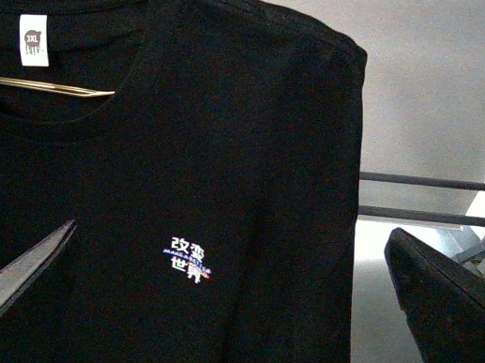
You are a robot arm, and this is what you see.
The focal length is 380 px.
Before grasping the white size label at x=34, y=37, what lateral and vertical alignment move is needed in centimeters? Return JSON. Count left and up as positive.
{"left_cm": 11.8, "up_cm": 1.7}
Robot, how far forward along the gripper's pointing direction is the white size label at x=34, y=37 from your fingertips in centimeters? Return JSON.
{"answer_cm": 17.8}
Tell me the gap between the fingertips and the black T-shirt at x=178, y=152. (Unit: centimeters) Return JSON.
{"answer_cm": 15.5}
